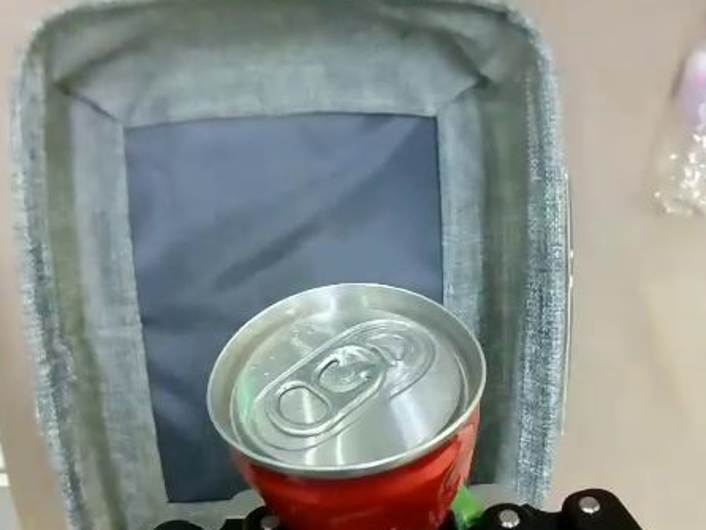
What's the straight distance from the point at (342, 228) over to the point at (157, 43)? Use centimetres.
13.0 centimetres

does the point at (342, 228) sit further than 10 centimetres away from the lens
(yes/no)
yes

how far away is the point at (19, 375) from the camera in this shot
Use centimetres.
27.0 centimetres

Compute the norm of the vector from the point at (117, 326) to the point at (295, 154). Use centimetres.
12.5 centimetres

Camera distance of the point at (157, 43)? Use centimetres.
24.8 centimetres

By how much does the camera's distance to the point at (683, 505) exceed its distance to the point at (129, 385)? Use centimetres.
9.5 centimetres

